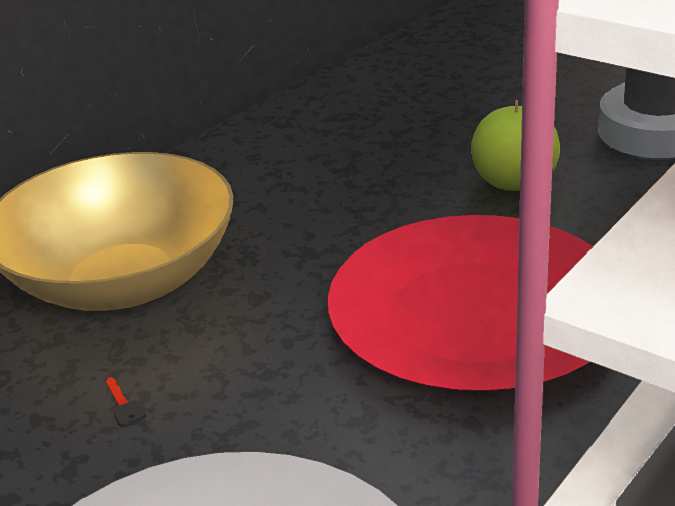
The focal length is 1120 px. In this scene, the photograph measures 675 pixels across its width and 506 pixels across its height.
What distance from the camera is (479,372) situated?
738mm

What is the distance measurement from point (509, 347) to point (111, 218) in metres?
0.36

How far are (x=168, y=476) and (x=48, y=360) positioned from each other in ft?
0.57

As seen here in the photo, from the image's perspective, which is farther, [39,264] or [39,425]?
[39,264]

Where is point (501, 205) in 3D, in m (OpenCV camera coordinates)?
(0.137, -0.040, 0.934)

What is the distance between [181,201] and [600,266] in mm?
447

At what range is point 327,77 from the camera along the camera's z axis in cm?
117.1

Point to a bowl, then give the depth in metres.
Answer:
[109, 228], 0.925 metres

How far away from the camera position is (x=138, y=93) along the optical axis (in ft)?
3.64

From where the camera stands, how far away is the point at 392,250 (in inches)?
33.94

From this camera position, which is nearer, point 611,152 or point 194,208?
point 194,208

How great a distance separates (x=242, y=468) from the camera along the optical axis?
0.67m

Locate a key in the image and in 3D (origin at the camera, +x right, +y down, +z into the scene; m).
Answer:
[125, 408], at (-0.140, 0.103, 0.745)

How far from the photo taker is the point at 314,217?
3.076 feet

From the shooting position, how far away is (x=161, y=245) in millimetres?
908

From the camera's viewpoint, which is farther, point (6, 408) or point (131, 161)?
point (131, 161)

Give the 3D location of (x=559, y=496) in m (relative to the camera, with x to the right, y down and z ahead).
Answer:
(0.126, 0.138, 0.632)

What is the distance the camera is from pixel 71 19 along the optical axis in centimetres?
102.2

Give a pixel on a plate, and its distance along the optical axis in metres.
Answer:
(445, 301), 0.819 metres

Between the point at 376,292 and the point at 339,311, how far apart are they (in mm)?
42
